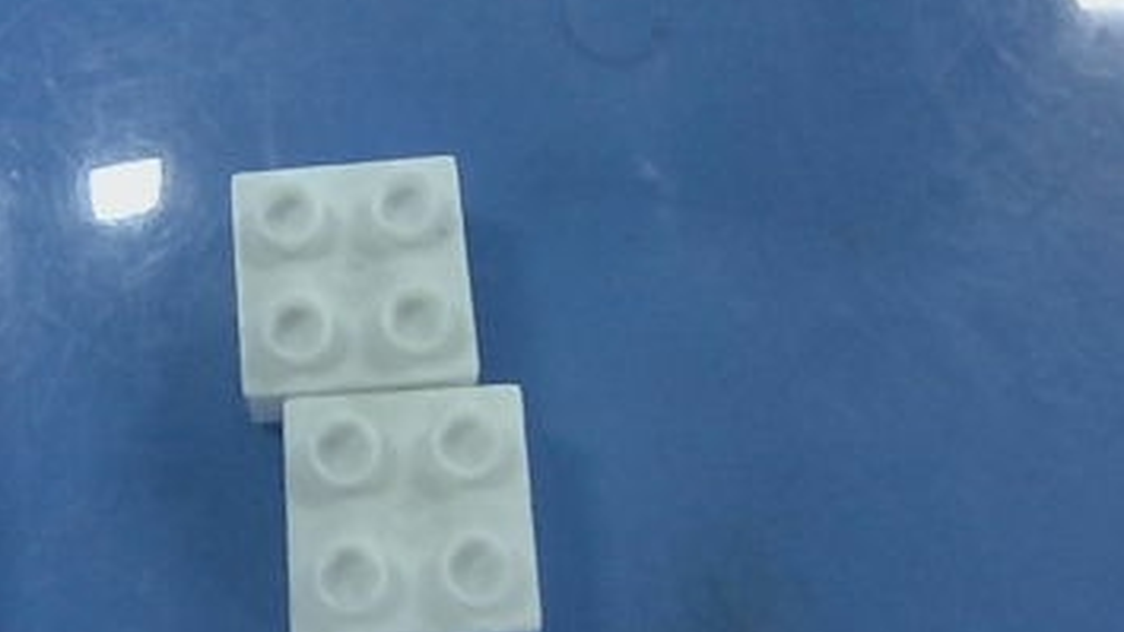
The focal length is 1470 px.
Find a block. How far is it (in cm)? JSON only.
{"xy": [408, 484], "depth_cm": 19.0}
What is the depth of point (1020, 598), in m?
0.205
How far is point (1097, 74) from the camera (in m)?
0.233
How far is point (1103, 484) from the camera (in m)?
0.210
